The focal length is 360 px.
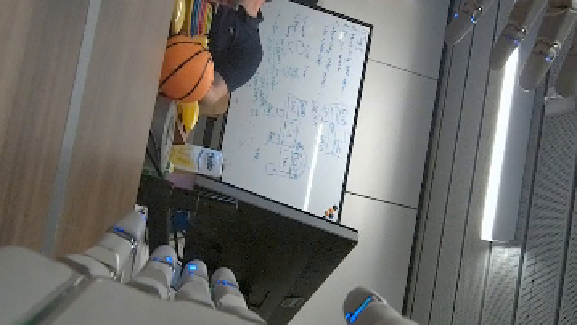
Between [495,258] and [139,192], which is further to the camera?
[495,258]

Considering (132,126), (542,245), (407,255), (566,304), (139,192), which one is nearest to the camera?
(132,126)

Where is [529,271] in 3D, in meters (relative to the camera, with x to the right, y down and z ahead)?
(1.080, 0.459, 1.611)

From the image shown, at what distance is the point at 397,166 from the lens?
2525mm

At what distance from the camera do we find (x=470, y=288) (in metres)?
1.90

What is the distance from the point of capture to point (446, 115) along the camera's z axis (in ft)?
8.19

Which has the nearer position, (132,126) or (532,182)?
(132,126)

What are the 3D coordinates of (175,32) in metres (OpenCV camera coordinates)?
(-0.217, -0.222, 0.708)

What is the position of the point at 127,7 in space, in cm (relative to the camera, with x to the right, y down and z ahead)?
(-14.8, -12.9, 34.1)

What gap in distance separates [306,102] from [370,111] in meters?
0.59

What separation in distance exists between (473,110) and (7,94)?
2.43 m

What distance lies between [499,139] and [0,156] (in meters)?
2.03

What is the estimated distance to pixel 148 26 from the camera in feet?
1.40

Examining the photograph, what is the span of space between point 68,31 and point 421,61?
271.2 cm

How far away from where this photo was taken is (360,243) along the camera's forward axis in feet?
7.88

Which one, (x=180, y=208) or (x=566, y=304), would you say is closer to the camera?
(x=180, y=208)

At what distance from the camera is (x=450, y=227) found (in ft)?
7.11

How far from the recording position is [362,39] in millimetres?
2286

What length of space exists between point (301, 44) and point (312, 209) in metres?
0.90

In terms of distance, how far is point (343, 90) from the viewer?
87.28 inches

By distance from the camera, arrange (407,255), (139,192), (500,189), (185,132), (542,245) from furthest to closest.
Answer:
1. (407,255)
2. (500,189)
3. (542,245)
4. (185,132)
5. (139,192)

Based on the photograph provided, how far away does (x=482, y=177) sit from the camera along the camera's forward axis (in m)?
2.04

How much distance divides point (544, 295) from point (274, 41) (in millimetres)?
1776
